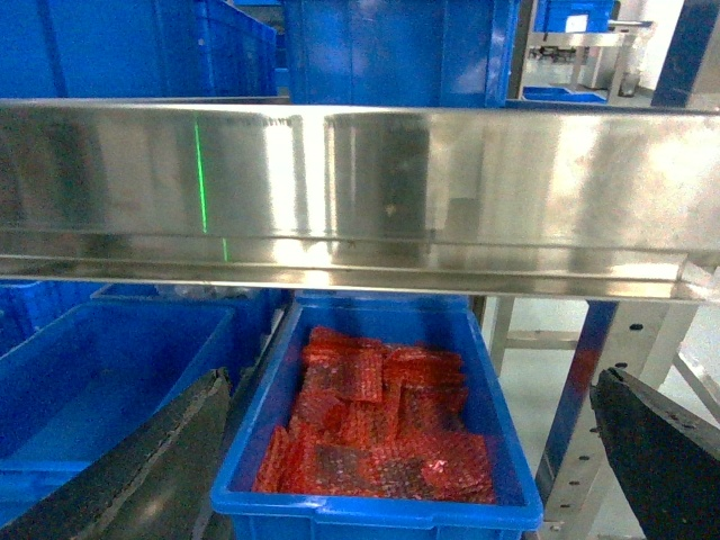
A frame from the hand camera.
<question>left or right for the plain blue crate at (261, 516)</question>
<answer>Left.</answer>
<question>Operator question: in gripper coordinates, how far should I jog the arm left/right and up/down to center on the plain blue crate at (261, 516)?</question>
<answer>12.3 cm left; 37.8 cm down.</answer>
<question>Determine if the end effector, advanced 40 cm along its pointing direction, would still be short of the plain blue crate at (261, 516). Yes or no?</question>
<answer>No.</answer>
